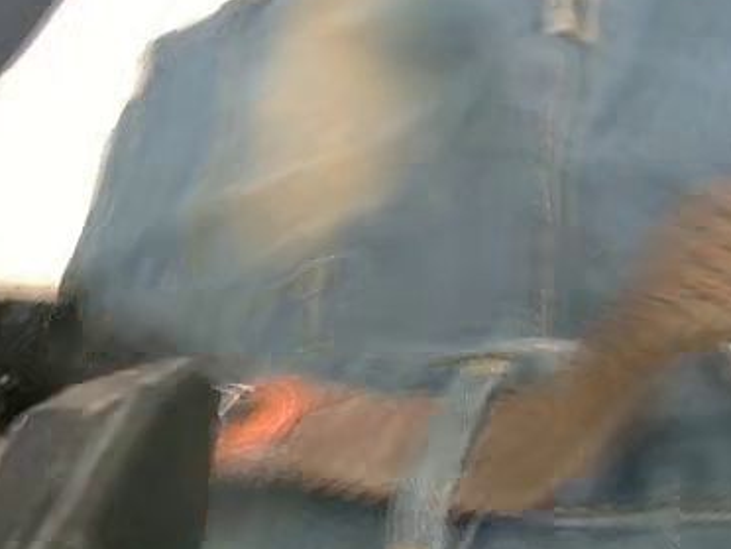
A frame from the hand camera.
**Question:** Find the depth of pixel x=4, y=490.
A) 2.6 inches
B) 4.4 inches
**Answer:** A

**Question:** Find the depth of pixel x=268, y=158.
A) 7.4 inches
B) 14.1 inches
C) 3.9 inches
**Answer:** B

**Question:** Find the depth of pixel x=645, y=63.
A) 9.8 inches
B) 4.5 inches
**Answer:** A

